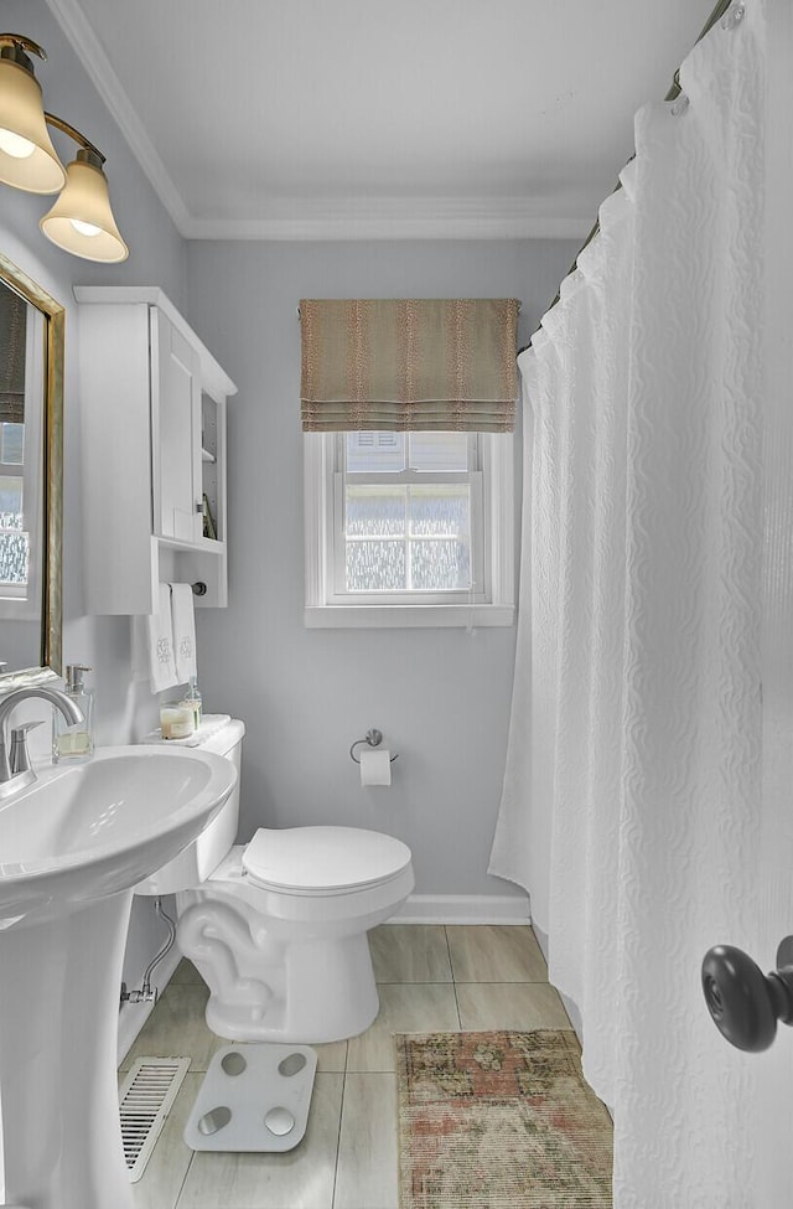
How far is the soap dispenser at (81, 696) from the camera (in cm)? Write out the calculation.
Edges: (73, 664), (73, 761)
Real size ≈ 18.3 cm
Size in pixels = 761 − 664 = 97 px
Focal length ≈ 760 px
Depth = focal length × real size / size in pixels = 760 × 18.3 / 97 = 143.4 cm
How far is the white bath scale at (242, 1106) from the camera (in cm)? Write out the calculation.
Edges: (196, 1098), (312, 1098)
Real size ≈ 27.0 cm
Size in pixels = 312 − 196 = 116 px
Depth = focal length × real size / size in pixels = 760 × 27.0 / 116 = 176.9 cm
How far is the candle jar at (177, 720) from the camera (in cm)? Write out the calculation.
Edges: (183, 700), (183, 740)
Real size ≈ 10.6 cm
Size in pixels = 740 − 700 = 40 px
Depth = focal length × real size / size in pixels = 760 × 10.6 / 40 = 201.4 cm
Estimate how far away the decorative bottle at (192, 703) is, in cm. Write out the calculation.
Edges: (188, 682), (198, 727)
Real size ≈ 13.4 cm
Size in pixels = √((198 − 188)² + (727 − 682)²) = 46 px
Depth = focal length × real size / size in pixels = 760 × 13.4 / 46 = 221.4 cm
